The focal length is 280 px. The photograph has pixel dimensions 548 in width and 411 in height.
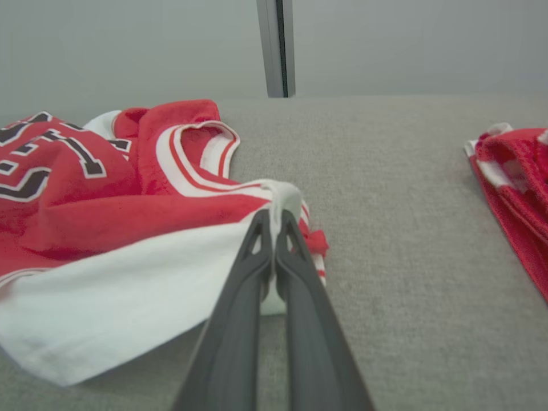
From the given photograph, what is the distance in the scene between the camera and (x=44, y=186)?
0.501 ft

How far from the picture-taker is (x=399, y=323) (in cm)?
12.5

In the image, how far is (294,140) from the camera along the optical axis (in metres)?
0.248

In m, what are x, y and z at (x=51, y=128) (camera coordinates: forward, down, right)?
(0.171, -0.048, -0.138)

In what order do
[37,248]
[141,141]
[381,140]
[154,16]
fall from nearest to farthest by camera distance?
1. [37,248]
2. [141,141]
3. [381,140]
4. [154,16]

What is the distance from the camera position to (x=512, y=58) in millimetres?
507

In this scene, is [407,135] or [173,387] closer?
[173,387]

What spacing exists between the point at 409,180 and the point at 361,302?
0.101 metres

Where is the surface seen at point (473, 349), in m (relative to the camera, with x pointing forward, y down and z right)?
(0.115, 0.060, 0.083)

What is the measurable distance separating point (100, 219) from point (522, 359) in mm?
196

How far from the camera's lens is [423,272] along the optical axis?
0.462 ft

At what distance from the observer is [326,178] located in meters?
0.201

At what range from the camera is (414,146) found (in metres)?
0.223

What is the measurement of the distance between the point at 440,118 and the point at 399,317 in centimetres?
21.5

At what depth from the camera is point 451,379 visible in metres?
0.108

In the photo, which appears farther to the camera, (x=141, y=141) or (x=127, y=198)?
(x=141, y=141)

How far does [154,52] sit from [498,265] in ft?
2.309

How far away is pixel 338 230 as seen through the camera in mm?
165

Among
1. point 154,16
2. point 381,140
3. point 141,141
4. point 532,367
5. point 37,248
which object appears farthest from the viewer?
point 154,16

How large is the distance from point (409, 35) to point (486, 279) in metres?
0.545

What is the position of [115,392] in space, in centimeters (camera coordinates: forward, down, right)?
(11.6, 7.8, -6.6)

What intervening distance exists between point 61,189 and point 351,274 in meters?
0.157

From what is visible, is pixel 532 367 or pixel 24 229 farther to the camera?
pixel 24 229
